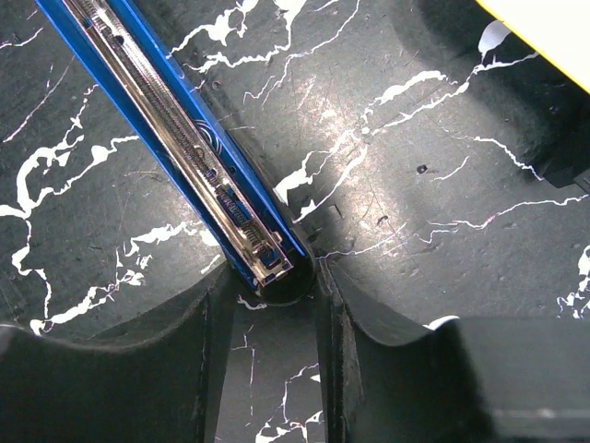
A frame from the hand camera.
- farther object (the surface at 469,337 | the surface at 390,101): the surface at 390,101
- distance the surface at 469,337 to the surface at 431,157: 12.4 centimetres
- the surface at 431,157 distance from lens: 14.5 centimetres
- the surface at 390,300 z distance from camera: 15.5 centimetres
- the surface at 574,43 depth estimate: 11.0 centimetres
- depth reading for the surface at 186,373: 7.5 centimetres
- lens-to-surface at 378,158 distance: 14.6 centimetres
